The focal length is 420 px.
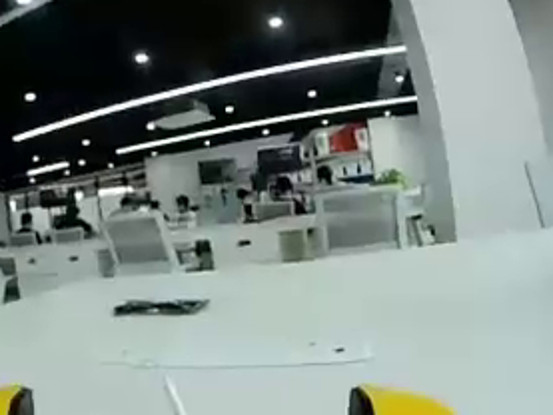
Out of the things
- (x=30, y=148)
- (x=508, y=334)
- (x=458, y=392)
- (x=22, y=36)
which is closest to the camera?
(x=458, y=392)

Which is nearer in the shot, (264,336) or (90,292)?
(264,336)

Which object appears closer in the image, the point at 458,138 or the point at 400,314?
the point at 400,314

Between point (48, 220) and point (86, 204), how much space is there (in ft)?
1.624

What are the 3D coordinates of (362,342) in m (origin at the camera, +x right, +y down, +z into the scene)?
(0.093, 0.138, 0.419)

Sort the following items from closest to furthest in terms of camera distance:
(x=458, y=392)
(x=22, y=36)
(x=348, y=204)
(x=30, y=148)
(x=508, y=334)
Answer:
1. (x=458, y=392)
2. (x=508, y=334)
3. (x=348, y=204)
4. (x=22, y=36)
5. (x=30, y=148)

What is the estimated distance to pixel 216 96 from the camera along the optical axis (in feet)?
15.774

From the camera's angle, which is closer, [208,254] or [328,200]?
[328,200]

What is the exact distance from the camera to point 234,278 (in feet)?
2.867

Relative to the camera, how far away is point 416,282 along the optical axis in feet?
2.091

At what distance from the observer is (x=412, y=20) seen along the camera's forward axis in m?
2.637

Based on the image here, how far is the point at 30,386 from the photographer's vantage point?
1.073 ft

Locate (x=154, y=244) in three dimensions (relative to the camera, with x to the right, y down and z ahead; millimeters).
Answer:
(-712, 219, 2408)

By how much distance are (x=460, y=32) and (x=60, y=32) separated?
3.357m

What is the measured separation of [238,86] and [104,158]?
1.758 m

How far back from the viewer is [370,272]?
0.776 metres

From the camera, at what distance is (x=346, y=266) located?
34.70 inches

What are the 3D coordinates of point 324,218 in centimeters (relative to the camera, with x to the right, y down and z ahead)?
(25.0, 5.6, 218.8)

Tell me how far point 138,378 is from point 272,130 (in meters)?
4.601

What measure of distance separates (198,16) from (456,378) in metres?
3.883

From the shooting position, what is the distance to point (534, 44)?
115.68 inches

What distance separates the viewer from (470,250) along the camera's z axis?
86.1 centimetres

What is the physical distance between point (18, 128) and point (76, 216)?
4.639 ft
